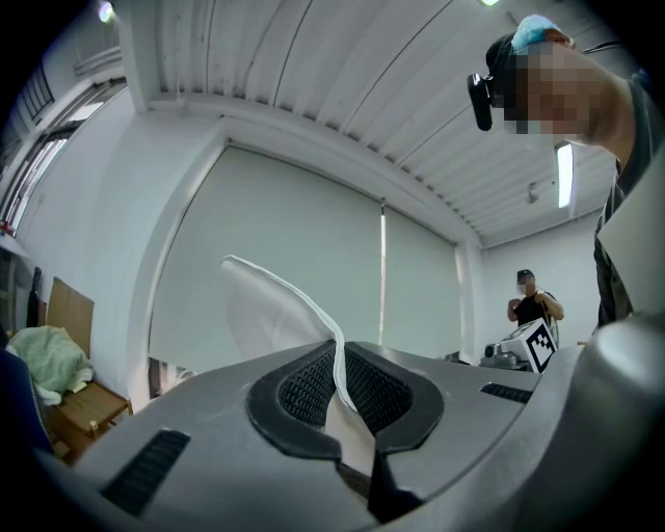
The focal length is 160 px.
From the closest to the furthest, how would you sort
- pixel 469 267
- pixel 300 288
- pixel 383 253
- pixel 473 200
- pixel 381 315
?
pixel 300 288 < pixel 381 315 < pixel 383 253 < pixel 473 200 < pixel 469 267

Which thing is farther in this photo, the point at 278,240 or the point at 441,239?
the point at 441,239

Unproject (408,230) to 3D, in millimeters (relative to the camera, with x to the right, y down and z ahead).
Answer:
(898, -438, 1798)

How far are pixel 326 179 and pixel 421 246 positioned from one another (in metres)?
1.377

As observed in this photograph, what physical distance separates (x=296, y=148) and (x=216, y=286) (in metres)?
1.312

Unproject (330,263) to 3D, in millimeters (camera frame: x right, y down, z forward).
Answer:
(-35, -19, 1232)

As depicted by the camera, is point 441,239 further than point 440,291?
Yes

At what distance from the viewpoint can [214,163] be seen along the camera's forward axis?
984 millimetres

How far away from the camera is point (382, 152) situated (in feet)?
4.659

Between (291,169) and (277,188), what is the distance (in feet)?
0.889

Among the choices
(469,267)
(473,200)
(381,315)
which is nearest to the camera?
(381,315)

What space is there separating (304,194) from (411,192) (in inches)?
47.49

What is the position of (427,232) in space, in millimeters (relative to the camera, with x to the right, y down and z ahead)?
(1288, -471, 1994)

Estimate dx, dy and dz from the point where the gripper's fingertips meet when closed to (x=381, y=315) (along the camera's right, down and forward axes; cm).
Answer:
(40.3, 38.5, 121.7)

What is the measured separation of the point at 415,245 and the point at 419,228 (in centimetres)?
33.2

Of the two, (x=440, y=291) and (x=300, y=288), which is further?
(x=440, y=291)

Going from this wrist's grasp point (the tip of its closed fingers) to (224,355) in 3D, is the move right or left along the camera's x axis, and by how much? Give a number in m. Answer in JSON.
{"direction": "left", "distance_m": 0.682}

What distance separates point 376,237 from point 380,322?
81.0 cm

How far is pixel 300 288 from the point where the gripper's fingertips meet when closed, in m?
1.010

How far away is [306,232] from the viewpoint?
1.203m

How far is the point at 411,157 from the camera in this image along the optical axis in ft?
4.614

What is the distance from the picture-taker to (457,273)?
2161 mm

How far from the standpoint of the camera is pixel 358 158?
1.312 metres

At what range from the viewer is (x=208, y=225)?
35.15 inches

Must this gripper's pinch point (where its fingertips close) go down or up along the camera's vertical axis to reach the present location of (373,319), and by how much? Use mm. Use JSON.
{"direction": "down", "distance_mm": 404}

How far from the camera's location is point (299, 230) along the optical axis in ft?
3.881

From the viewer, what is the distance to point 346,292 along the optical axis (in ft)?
4.034
